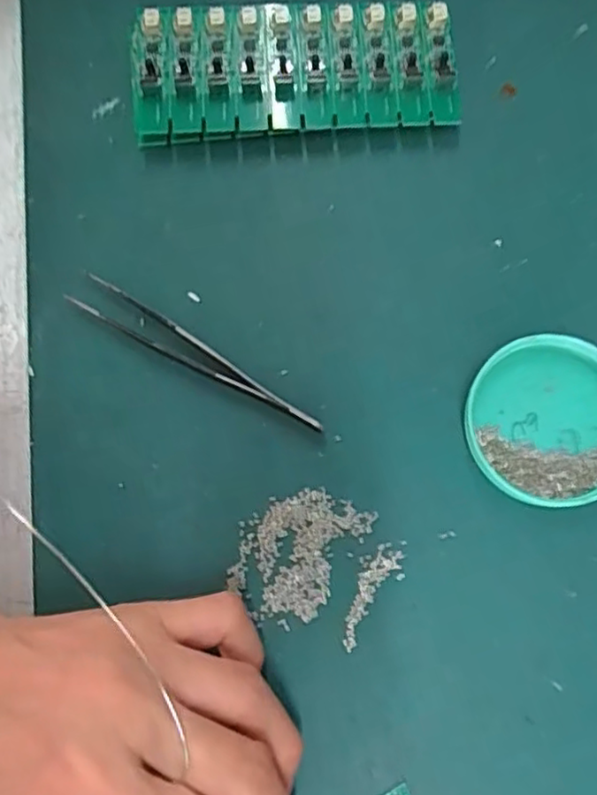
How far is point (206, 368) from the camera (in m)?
0.25
